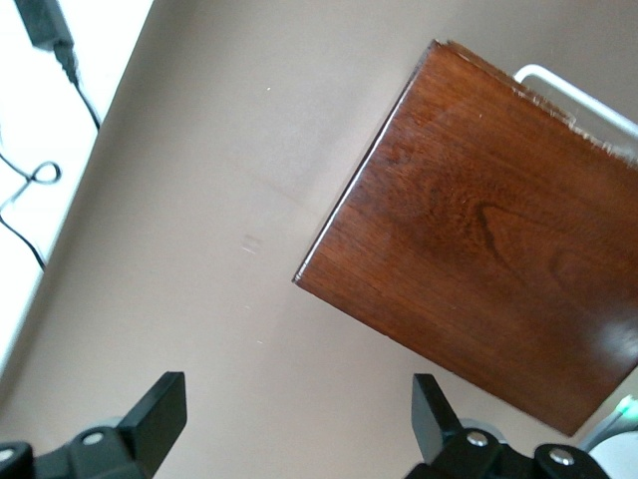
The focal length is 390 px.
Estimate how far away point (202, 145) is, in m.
0.57
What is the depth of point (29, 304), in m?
0.65
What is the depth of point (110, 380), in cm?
67.9
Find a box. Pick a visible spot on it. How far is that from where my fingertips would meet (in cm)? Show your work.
Where the fingertips would meet: at (297, 390), depth ≈ 16.4 cm
Box: at (478, 231), depth ≈ 36.2 cm
Forward = object depth − fingertip depth = 36.2 − 16.4 = 19.8 cm
Right of the fingertips ≈ 15.8 cm
Down from the fingertips ≈ -7.4 cm
Distance = √(forward² + right² + down²) = √(19.8² + 15.8² + (-7.4)²) = 26.4 cm
